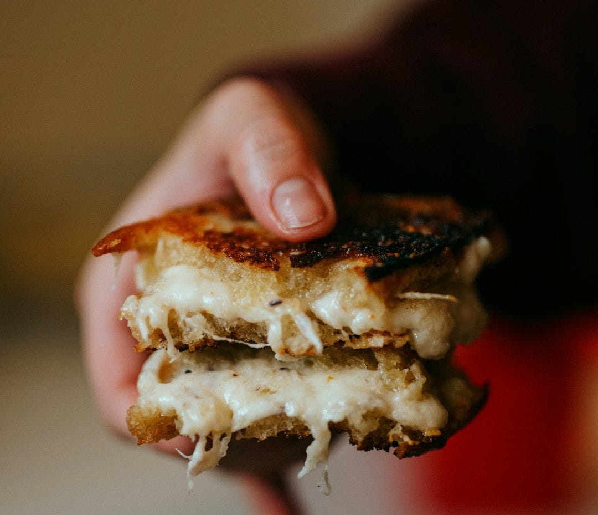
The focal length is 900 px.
- Please determine how far apart the sandwich half at x=305, y=327 and point x=330, y=406 are. Round it. Tell me briefly.
- Estimated: 2 centimetres.
- Depth estimate for the toasted bread slice at x=308, y=280, please. Round it. Tell me briefly.
- I'd say 22 centimetres.
- Camera distance of the sandwich half at x=305, y=327? Round it. Tell me briefly.
- About 21 centimetres from the camera.
- If I drew a straight line from the toasted bread slice at x=308, y=280 to point x=174, y=404, how long would it be? Round it. Tell me briefly.
- Roughly 4 centimetres.
- How far away from the viewer does point x=215, y=256 sit? Round it. Tell me briefly.
- The camera is 22 centimetres from point x=215, y=256.
- I want to know how far point x=249, y=360 is from the camera. Round it. Tell me briefly.
- The camera is 23 centimetres from point x=249, y=360.
- How far from point x=249, y=360 is point x=215, y=256? Round it. Tell me briefly.
- Close to 3 centimetres.
